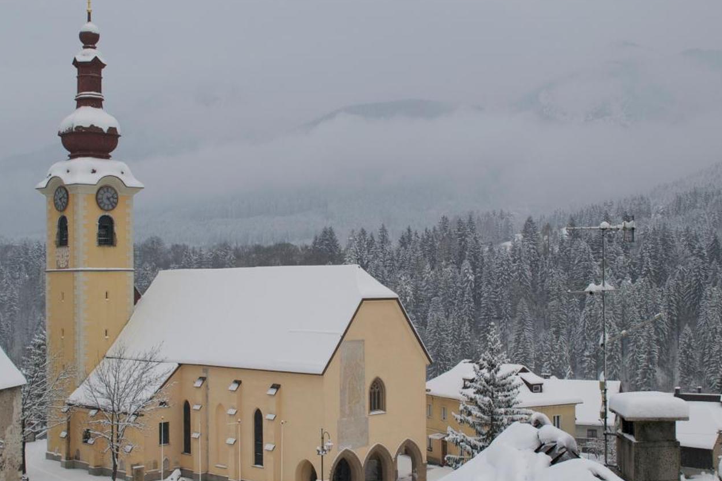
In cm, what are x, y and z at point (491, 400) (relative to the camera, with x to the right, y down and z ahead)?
(613, 753, 3968)

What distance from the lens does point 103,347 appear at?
4456cm

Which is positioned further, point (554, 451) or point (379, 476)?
point (379, 476)

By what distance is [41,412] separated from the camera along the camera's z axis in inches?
1707

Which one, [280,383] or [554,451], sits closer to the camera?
[554,451]

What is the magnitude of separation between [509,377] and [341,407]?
349 inches

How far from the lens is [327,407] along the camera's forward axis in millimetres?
35629

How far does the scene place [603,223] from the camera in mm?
22439

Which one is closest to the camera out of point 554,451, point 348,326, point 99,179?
point 554,451

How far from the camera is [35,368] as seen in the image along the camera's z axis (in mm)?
55324

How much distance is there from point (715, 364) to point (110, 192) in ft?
194

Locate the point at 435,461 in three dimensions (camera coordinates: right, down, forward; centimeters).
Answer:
(432, 1286, 4916)

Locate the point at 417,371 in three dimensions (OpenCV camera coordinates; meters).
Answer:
(2.63, 6.12, 39.40)

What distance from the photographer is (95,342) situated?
145ft

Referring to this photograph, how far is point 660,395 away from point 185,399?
3575 centimetres

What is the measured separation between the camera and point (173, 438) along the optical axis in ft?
132

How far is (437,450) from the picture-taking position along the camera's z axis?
163 feet

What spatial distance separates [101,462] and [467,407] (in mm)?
17895

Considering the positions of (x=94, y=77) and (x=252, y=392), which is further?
(x=94, y=77)

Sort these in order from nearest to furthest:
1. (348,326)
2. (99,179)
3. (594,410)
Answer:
(348,326) < (99,179) < (594,410)

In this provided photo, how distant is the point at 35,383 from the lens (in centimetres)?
5165

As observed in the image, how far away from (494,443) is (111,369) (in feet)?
115

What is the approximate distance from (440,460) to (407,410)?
37.7 ft
